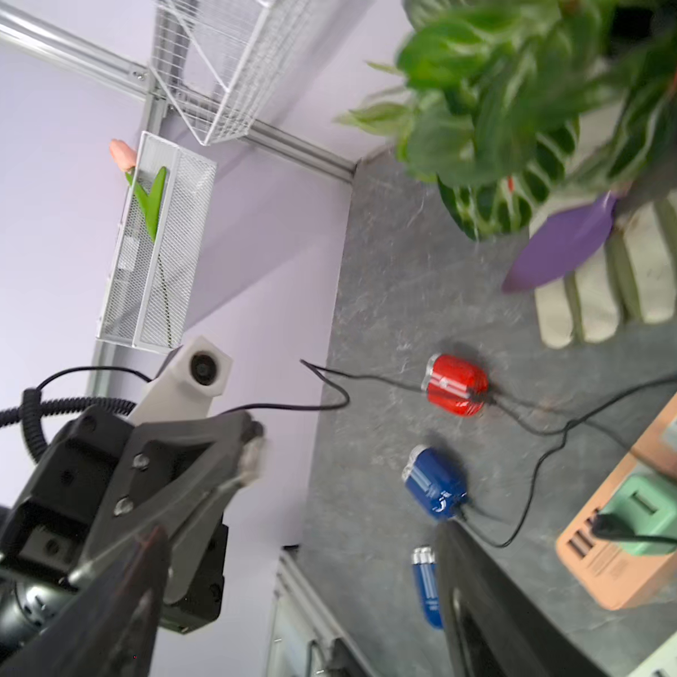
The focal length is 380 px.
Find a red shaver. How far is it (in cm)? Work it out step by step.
Location: (456, 383)
Endpoints: (425, 377), (486, 394)
Apparent size = sqrt((486 - 425)^2 + (394 - 377)^2) = 63 px
True size ≈ 6.6 cm
Depth = focal length * true size / apparent size = 380 * 6.6 / 63 = 39.8 cm
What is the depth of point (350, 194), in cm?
80.8
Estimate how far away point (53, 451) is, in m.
0.178
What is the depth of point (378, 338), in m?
0.600
